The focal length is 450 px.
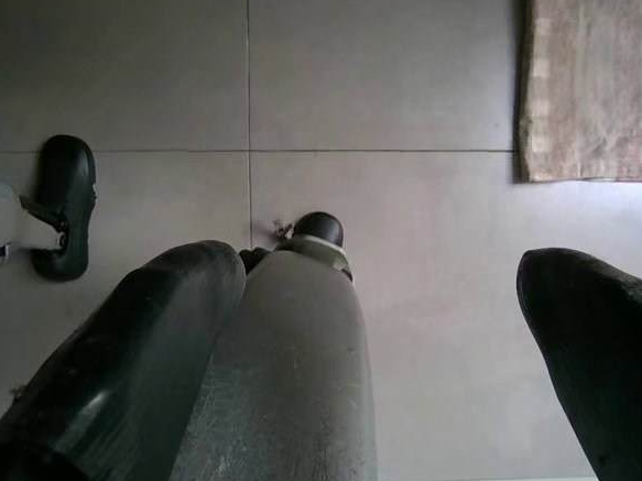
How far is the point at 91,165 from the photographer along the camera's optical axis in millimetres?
597

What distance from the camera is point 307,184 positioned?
1.992 ft

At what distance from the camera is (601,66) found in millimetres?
588

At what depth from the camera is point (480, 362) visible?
0.634 m

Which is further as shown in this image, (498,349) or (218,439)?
(498,349)

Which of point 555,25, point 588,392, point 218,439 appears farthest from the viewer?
point 555,25

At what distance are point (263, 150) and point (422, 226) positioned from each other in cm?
24.2

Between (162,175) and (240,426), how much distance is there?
0.551 metres

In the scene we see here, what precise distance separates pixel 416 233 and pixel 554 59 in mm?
299

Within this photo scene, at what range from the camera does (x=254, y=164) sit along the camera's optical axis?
0.604 m

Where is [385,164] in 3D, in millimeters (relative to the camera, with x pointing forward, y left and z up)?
(605, -90, 104)

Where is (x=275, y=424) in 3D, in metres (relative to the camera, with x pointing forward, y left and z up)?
(0.110, 0.011, -0.046)

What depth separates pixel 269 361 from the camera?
129 mm

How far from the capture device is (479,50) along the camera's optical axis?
0.589m

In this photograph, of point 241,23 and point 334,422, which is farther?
point 241,23

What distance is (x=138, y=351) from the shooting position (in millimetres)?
61

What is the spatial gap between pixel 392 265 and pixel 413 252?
0.035 m

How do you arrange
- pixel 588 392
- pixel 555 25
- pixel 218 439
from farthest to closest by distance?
pixel 555 25 → pixel 218 439 → pixel 588 392

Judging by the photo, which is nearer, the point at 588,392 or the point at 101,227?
the point at 588,392

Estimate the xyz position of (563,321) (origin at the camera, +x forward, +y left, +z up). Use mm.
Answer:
(83, -46, -15)

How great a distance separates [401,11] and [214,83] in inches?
10.55

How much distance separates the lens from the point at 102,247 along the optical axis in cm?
61.1

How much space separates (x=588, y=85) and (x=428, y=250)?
31.3 cm
